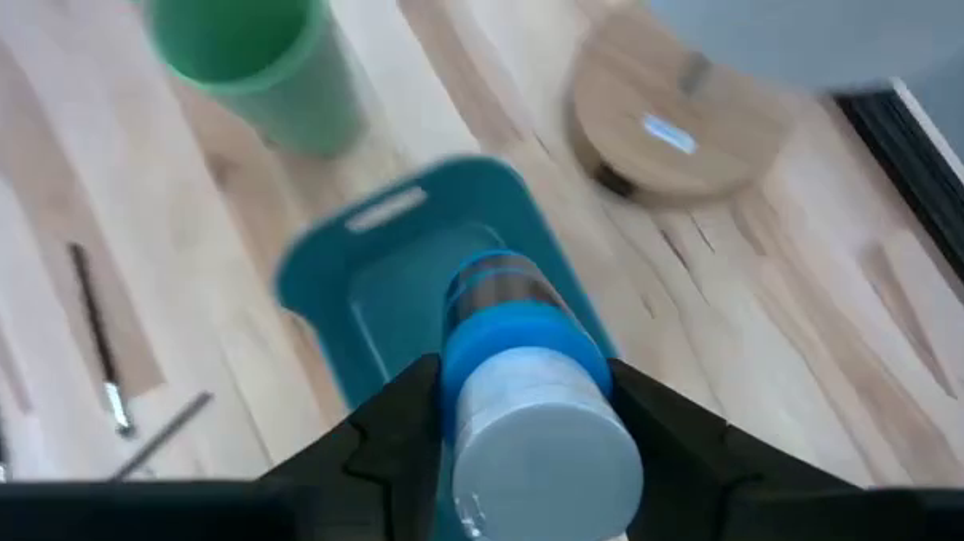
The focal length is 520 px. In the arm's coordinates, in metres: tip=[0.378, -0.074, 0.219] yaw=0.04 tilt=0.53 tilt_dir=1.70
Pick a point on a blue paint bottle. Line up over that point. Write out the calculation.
Blue paint bottle: at (519, 406)
Spot straight below the gripper: (525, 377)
Gap right in the picture: about -0.002 m
Gap up in the picture: about -0.004 m
Picture right, in the arm's axes = (cos(yaw), sin(yaw)) = (cos(0.04), sin(0.04)) = (0.999, 0.040)
Picture up, in the arm's axes = (-sin(yaw), cos(yaw)) = (-0.040, 0.999)
Move = gap right * picture right + gap up * picture up = -0.002 * (0.999, 0.040) + (-0.004) * (-0.040, 0.999) = (-0.002, -0.004) m
Target = tip + move = (0.378, -0.074) + (-0.002, -0.004) = (0.376, -0.078) m
Distance to move = sqrt((-0.002)^2 + (-0.004)^2) = 0.004 m
Already lined up (within 0.02 m)? 0.004 < 0.02, so yes
